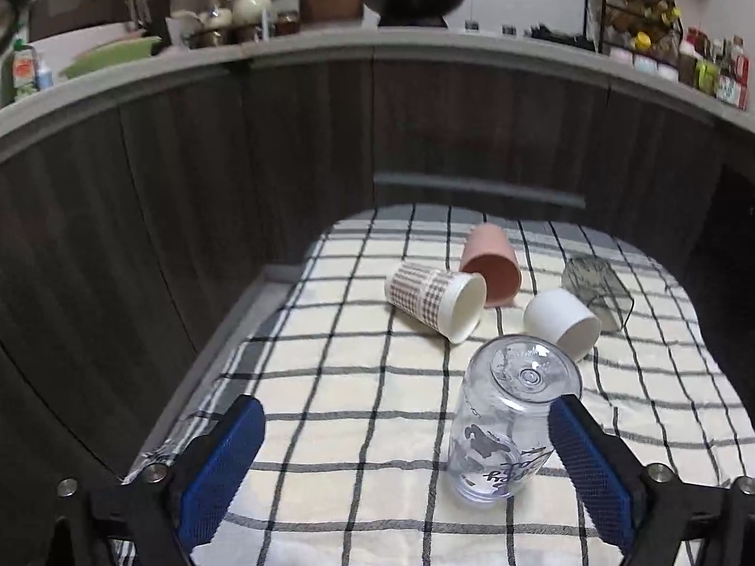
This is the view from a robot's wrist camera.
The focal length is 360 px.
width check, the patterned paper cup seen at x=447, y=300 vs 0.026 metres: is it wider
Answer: Yep.
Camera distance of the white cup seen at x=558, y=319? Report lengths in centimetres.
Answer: The white cup seen at x=558, y=319 sits about 32.1 centimetres away.
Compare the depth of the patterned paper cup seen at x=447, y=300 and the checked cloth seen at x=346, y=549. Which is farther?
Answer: The patterned paper cup is the farther one.
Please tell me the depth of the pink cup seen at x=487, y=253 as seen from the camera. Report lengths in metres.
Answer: Approximately 0.386 metres.
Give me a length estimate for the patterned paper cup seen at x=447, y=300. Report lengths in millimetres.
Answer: Estimated 104 millimetres.
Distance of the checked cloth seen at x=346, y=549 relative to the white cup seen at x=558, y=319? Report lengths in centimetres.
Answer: I'd say 26.9 centimetres.
